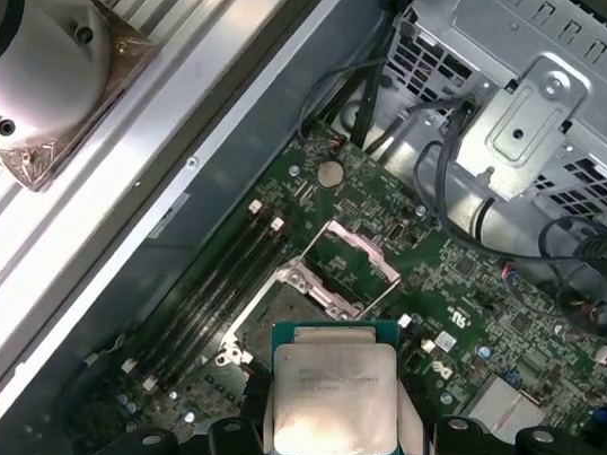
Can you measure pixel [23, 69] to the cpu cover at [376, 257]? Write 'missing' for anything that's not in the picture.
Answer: About 10.9in
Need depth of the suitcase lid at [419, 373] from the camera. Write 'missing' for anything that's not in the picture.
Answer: missing
